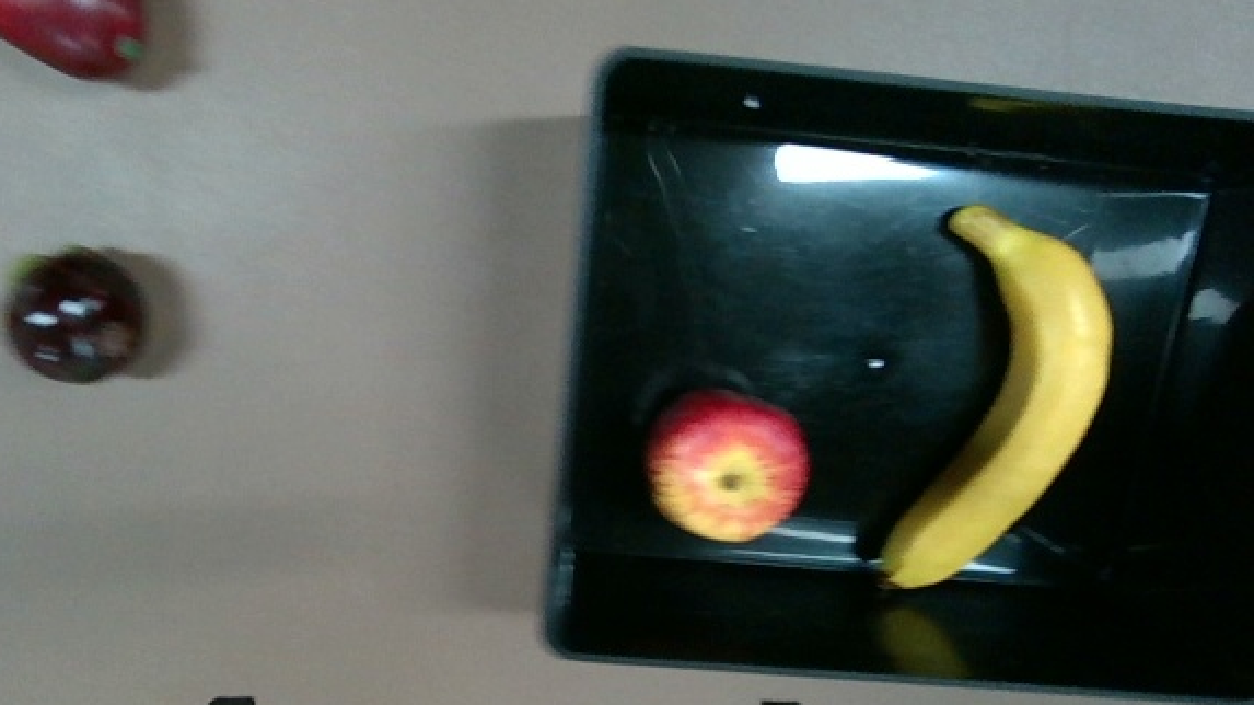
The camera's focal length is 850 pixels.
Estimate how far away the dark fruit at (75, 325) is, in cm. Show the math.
Actual size ≈ 5.8 cm
Edges: (64, 255), (85, 382)
Size in the image = √((85 − 64)² + (382 − 255)²) = 129 px
Depth = focal length × actual size / size in the image = 850 × 5.8 / 129 = 38.2 cm
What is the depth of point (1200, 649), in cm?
39.6
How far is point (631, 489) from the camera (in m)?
0.447
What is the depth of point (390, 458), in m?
0.442
